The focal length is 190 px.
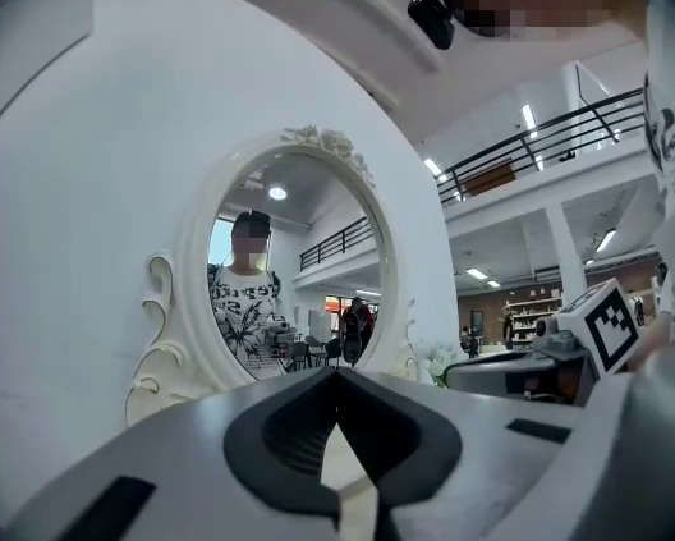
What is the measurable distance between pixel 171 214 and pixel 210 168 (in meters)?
0.110

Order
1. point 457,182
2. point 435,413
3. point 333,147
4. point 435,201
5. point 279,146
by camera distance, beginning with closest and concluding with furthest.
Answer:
point 435,413 → point 279,146 → point 333,147 → point 435,201 → point 457,182

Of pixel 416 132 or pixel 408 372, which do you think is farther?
pixel 416 132

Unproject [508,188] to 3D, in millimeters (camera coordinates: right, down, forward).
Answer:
(2423, -1174, 2106)

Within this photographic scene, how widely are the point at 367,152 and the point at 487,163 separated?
3320mm

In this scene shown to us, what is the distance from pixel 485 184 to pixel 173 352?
393.7 cm

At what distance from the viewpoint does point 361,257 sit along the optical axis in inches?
21.60

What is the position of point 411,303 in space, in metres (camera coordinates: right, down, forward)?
(0.223, 0.101, 0.559)

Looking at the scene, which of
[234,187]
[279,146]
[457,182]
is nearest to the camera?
[234,187]

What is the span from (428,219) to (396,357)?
735 mm

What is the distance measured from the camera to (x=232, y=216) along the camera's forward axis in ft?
1.094

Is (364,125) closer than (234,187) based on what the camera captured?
No

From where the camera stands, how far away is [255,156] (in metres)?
0.339

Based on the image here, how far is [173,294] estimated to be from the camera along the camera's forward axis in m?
0.223

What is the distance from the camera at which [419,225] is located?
818 mm

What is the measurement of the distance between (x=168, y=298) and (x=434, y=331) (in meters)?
0.807

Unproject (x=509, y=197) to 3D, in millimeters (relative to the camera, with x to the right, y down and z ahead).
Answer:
(2424, -1040, 2110)

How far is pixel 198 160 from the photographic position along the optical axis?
0.283m

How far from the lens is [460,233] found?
2834mm

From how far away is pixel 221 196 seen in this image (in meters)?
0.287

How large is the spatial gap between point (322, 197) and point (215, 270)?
1.090 feet

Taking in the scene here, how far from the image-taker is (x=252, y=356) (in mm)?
312

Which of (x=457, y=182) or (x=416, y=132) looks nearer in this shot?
(x=457, y=182)
